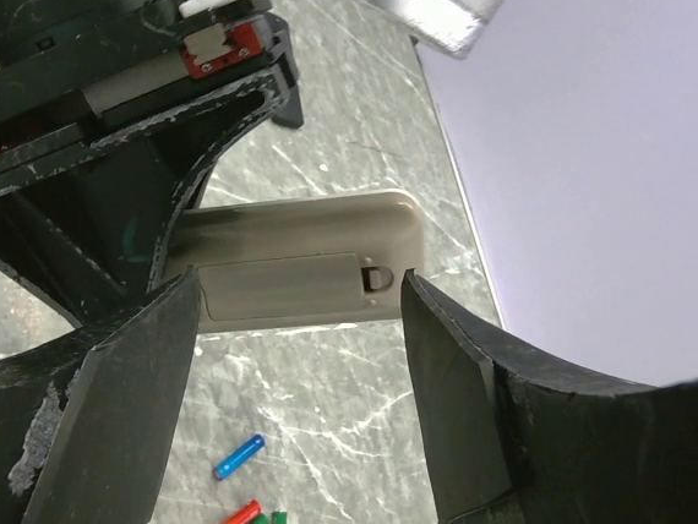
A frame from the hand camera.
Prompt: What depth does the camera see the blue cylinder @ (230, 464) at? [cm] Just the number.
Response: 34.3

